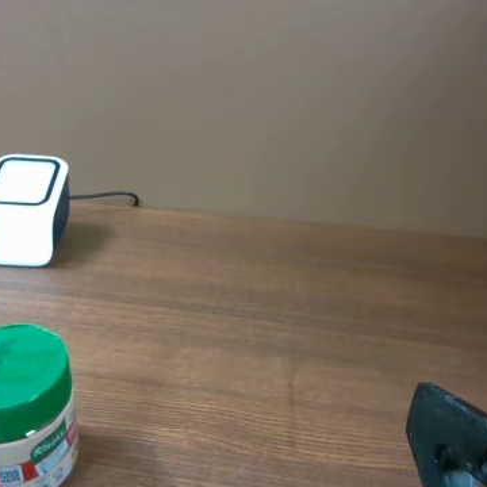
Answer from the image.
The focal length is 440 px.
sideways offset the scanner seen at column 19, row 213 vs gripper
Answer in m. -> Close to 0.188 meters to the left.
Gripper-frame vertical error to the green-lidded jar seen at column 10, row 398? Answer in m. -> You'd move 0.085 meters down.
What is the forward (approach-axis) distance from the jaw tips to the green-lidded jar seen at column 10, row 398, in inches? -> Close to 3.5 inches.
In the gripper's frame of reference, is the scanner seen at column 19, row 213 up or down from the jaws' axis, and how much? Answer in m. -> The gripper should go 0.091 meters down.
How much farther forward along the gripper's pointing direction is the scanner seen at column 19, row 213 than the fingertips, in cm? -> 35.4 centimeters in the pointing direction.
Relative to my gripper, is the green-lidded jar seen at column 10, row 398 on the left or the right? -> Left!
